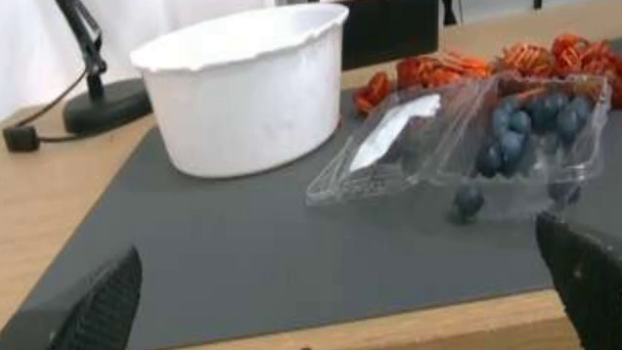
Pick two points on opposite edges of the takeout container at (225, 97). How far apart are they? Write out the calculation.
Actual span ≈ 18.2 cm
Edges: (156, 115), (339, 69)
Apparent span = sqrt((339 - 156)^2 + (115 - 69)^2) = 189 px
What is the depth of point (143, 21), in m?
0.835
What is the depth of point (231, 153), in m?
0.443
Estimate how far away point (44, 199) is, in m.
0.499
